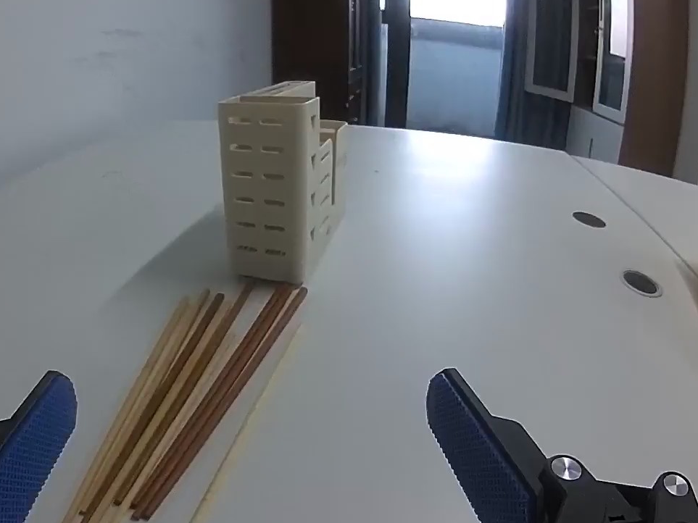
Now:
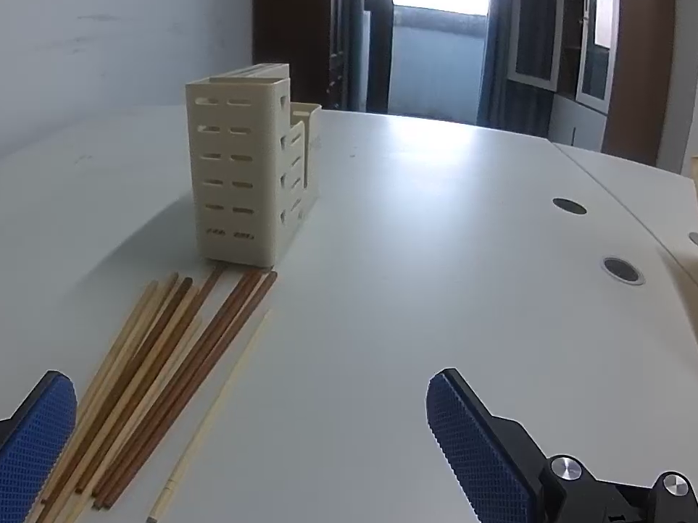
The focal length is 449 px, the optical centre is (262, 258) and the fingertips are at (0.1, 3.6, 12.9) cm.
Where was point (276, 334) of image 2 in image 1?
[308, 349]
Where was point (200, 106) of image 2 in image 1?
[232, 125]
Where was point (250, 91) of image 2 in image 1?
[282, 111]
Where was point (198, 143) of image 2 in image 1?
[230, 161]
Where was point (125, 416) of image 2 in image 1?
[162, 430]
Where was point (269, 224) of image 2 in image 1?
[300, 241]
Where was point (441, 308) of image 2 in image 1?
[464, 322]
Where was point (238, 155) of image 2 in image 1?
[269, 173]
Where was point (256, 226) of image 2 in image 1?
[287, 243]
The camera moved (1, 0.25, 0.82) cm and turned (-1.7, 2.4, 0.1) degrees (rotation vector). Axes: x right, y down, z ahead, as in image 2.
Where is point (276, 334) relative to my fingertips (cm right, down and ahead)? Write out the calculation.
Same point in image 1: (308, 349)
Lens distortion: small
With the camera's turn undone = (308, 349) rotated by (1.7, -2.4, -0.1) degrees = (289, 335)
Parallax in x = 289 - 276 = 13 px
Pixels from centre = 289 - 262 = 27 px
Depth = (focal length * move right - pixels from centre * move ahead) / parallax = (449 * 1 - 27 * 0.82) / 13 = (449 - 22.14) / 13 = 426.86 / 13 = 32.8 cm
Right of the camera = (x - centre x) * depth / focal length = (276 - 262) * 32.8 / 449 = 1.0 cm
Down from the camera = (y - centre y) * depth / focal length = (334 - 258) * 32.8 / 449 = 5.6 cm
Offset = (right, down, depth) - fingertips = (1.0, 5.6, 32.8) - (0.1, 3.6, 12.9) = (0.9, 2.0, 19.9) cm
Is that point where the fingertips would close? no
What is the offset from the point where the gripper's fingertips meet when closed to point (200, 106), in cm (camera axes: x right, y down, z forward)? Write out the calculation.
Same point in image 1: (232, 125)
Lens distortion: too large to triangulate
Depth ≈ 34.1 cm
Right of the camera ≈ -4.9 cm
Down from the camera ≈ -12.1 cm
Offset = (right, down, depth) - fingertips = (-4.9, -12.1, 34.1) - (0.1, 3.6, 12.9) = (-5.0, -15.7, 21.2) cm
Is that point where the fingertips would close? no
